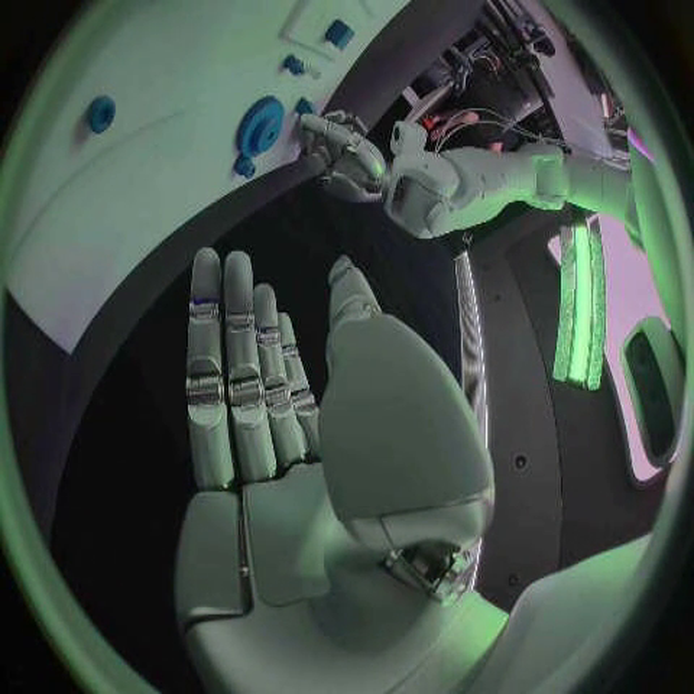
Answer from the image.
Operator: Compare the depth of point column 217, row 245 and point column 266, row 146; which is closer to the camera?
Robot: point column 266, row 146
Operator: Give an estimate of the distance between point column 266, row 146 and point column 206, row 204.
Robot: around 3.5 in
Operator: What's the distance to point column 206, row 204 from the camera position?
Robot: around 6.9 in
